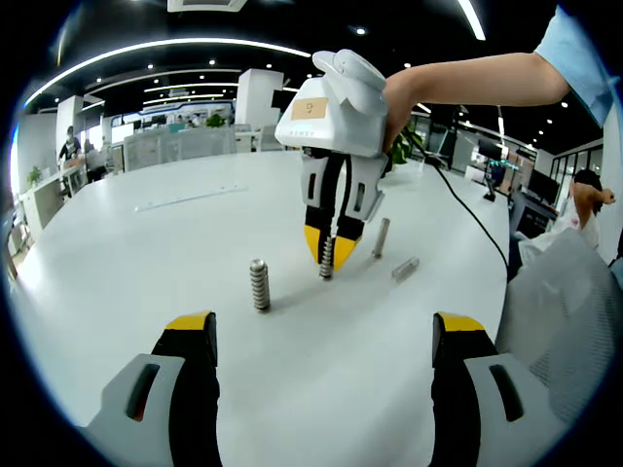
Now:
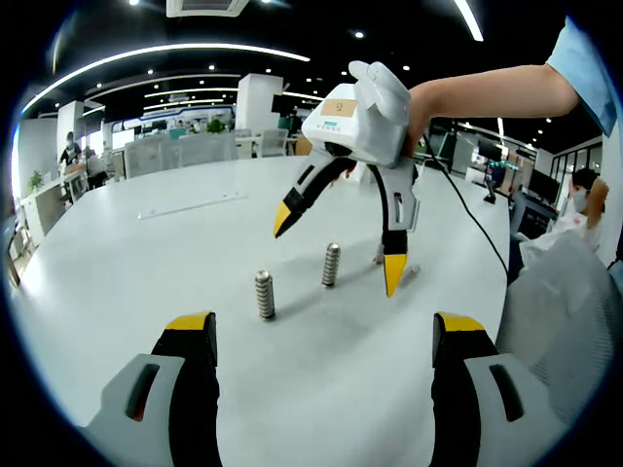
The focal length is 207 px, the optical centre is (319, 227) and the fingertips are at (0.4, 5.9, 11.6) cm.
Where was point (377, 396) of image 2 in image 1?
[374, 393]
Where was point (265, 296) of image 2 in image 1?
[260, 286]
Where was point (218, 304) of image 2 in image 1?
[215, 296]
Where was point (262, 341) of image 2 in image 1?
[258, 333]
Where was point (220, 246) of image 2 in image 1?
[217, 237]
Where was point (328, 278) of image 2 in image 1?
[325, 270]
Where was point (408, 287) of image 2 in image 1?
[406, 281]
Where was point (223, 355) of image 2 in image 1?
[221, 353]
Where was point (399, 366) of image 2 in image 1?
[397, 362]
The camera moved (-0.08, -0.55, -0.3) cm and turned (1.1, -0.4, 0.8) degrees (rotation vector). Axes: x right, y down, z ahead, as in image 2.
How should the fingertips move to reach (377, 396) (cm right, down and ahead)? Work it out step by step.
In image 1: (374, 393)
Lens distortion: too large to triangulate
Estimated depth ≈ 12.1 cm
Right of the camera ≈ 4.7 cm
Down from the camera ≈ 13.8 cm
Offset = (right, down, depth) − fingertips = (4.7, 13.8, 12.1) − (0.4, 5.9, 11.6) = (4.3, 7.9, 0.5) cm
Would closing now pinch that exact spot? no
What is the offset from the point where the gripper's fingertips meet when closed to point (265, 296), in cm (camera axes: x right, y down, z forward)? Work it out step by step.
In image 1: (260, 286)
Lens distortion: small
With the camera's turn undone = (260, 286) rotated by (-1.1, 0.4, -0.8) degrees = (262, 291)
Parallax in y = 291 − 296 = -5 px, too small to triangulate
Estimated depth ≈ 17.2 cm
Right of the camera ≈ -4.8 cm
Down from the camera ≈ 6.1 cm
Offset = (right, down, depth) − fingertips = (-4.8, 6.1, 17.2) − (0.4, 5.9, 11.6) = (-5.2, 0.2, 5.6) cm
Would closing now pinch that exact spot? no
